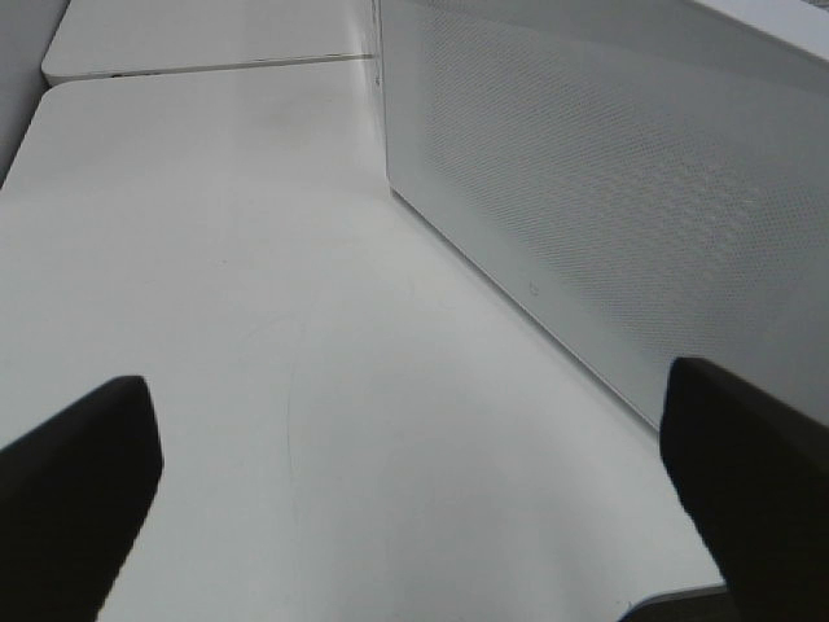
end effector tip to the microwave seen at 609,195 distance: 24.6 cm
